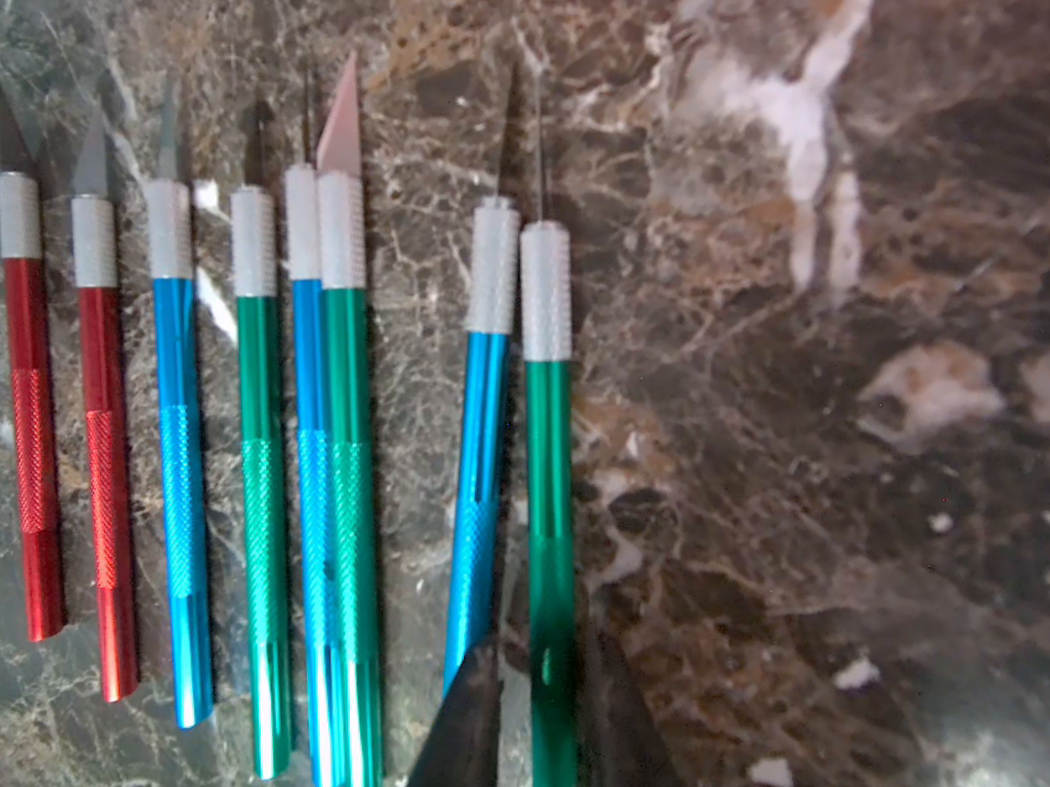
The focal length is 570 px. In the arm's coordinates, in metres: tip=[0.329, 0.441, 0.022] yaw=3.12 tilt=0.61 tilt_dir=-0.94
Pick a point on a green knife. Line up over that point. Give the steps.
Green knife: at (550, 476)
Going straight down, the gripper lands at: (539, 662)
Offset right in the picture ≈ 0.002 m
Offset up in the picture ≈ 0.030 m
Picture right, in the arm's axes = (cos(yaw), sin(yaw)) = (cos(3.12), sin(3.12)) = (-1.000, 0.022)
Picture up, in the arm's axes = (-sin(yaw), cos(yaw)) = (-0.022, -1.000)
Move = offset right × picture right + offset up × picture up = 0.002 × (-1.000, 0.022) + 0.030 × (-0.022, -1.000) = (-0.003, -0.030) m
Target = tip + move = (0.329, 0.441) + (-0.003, -0.030) = (0.326, 0.411) m
Length of the move = √((-0.003)² + (-0.030)²) = 0.030 m
Already lined up (within 0.02 m)? 0.030 ≥ 0.02, so no
